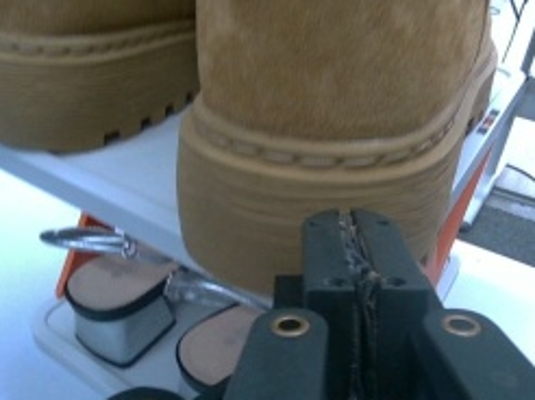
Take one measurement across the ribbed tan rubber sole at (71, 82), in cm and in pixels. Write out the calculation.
Physical size: about 4.5 cm
Edge pixels: (70, 151), (73, 38)
Apparent size = sqrt((73 - 70)^2 + (151 - 38)^2) = 113 px
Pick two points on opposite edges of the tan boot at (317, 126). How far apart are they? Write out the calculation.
Physical size: about 8.8 cm
Edge pixels: (181, 126), (468, 126)
Apparent size = 468 - 181 = 287 px
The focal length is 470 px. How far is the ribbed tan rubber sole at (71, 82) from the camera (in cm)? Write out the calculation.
Depth = focal length * physical size / apparent size = 470 * 4.5 / 113 = 18.7 cm
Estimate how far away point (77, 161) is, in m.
0.20
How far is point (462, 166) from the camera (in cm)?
20.6
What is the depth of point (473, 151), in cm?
21.7
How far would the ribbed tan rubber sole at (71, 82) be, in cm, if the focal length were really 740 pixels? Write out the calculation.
Depth = focal length * physical size / apparent size = 740 * 4.5 / 113 = 29.5 cm
